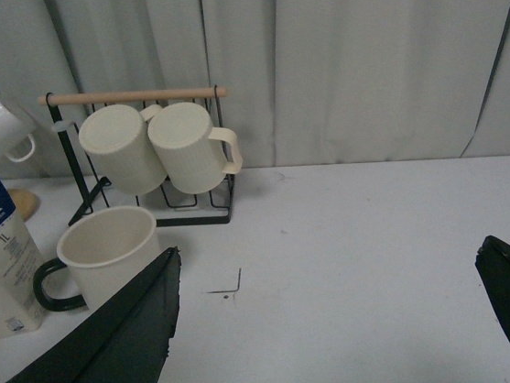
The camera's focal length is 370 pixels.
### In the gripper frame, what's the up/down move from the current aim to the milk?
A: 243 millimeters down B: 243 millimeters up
A

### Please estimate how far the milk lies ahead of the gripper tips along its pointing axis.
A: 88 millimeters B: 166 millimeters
B

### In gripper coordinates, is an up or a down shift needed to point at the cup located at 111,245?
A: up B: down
B

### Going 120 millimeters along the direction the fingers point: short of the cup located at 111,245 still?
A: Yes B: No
A

